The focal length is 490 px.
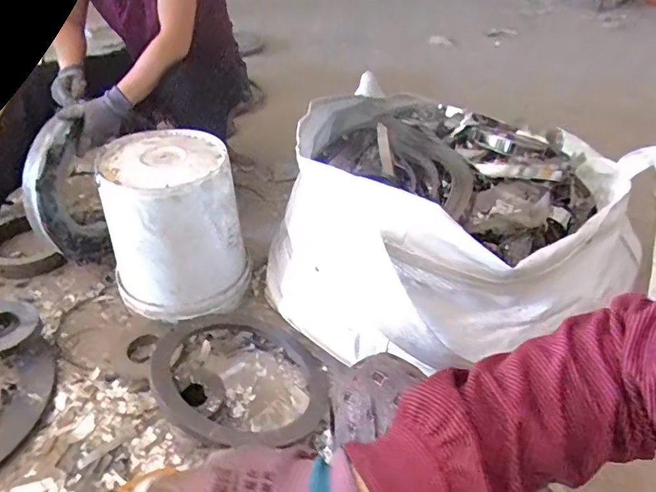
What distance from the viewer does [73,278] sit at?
1.27m

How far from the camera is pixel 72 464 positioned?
891 mm

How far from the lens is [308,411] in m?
0.99

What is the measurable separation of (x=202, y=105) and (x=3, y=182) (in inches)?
23.46

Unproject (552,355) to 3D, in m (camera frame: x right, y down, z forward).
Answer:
(0.142, 0.069, 0.313)

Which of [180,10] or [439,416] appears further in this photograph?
[180,10]

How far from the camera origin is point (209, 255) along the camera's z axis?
3.610 ft

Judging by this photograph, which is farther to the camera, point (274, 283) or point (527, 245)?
point (274, 283)

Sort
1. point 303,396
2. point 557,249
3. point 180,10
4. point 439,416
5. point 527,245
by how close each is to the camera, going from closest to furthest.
point 439,416 < point 557,249 < point 527,245 < point 303,396 < point 180,10

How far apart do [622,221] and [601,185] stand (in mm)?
150

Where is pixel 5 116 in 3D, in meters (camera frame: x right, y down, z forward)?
(-0.881, -0.353, 1.348)

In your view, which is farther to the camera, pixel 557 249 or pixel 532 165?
pixel 532 165

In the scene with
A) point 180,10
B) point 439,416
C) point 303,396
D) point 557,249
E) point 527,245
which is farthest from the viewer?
point 180,10

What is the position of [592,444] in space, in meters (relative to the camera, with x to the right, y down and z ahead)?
(0.155, 0.116, 0.290)

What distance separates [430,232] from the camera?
71.3 centimetres

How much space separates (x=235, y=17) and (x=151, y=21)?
4.579ft

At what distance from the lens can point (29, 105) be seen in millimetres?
1376

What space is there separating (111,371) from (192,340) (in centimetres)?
17.7

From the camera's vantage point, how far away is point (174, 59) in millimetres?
1195

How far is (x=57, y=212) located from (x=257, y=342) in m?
0.57

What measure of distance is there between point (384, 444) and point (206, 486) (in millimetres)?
100

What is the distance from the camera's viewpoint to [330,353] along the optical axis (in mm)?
1062

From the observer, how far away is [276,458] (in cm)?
27.8
